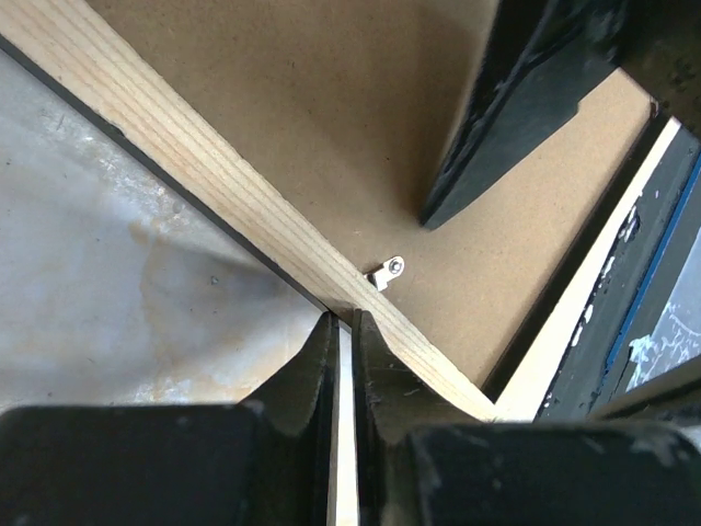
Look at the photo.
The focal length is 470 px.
- The point at 559,429 or the point at 0,353: which one is nearer the camera? Reply in plain English.
- Of the point at 559,429 and the point at 0,353, the shallower in depth is the point at 559,429.
- how far away is the point at 639,266 from the camera in this shot
Measure in mm. Reply in plain English.
- From the viewpoint of this photo, the point at 639,266 is 331 millimeters away.
- Which is further off, the point at 640,199 or the point at 298,157? Reply in plain English.
- Comparing the point at 640,199 with the point at 298,157, the object at greater depth is the point at 640,199.
